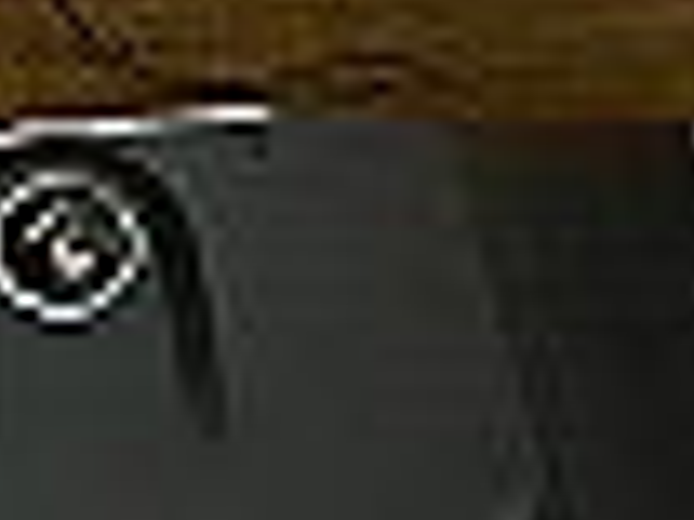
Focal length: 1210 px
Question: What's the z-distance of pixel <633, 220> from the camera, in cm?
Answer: 63.6

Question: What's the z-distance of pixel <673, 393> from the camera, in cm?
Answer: 58.6

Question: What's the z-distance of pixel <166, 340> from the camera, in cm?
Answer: 49.1

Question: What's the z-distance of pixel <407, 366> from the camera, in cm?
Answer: 50.7

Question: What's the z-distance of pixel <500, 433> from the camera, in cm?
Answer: 50.3

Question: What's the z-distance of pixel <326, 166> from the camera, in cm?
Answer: 54.2

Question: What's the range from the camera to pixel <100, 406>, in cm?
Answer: 47.7

